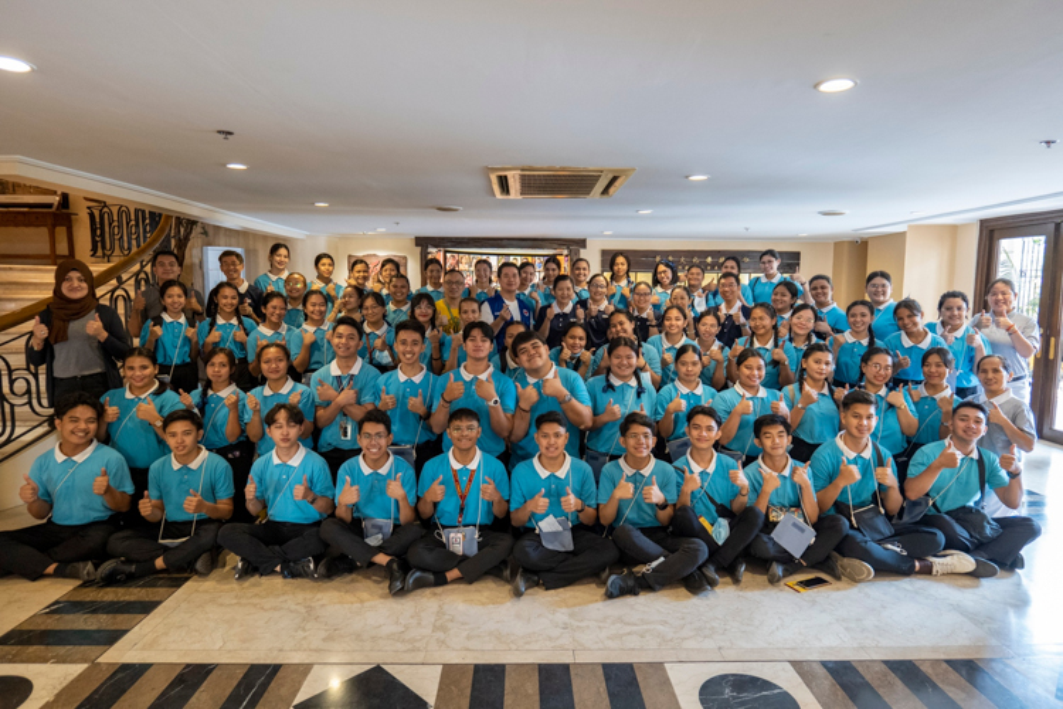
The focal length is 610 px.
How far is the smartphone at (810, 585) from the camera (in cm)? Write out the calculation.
Edges: (790, 588), (827, 579)
Real size across the line of sight ≈ 21.7 cm
Size in pixels = √((827 - 790)² + (588 - 579)²) = 38 px
Distance = focal length × real size / size in pixels = 610 × 21.7 / 38 = 348.3 cm
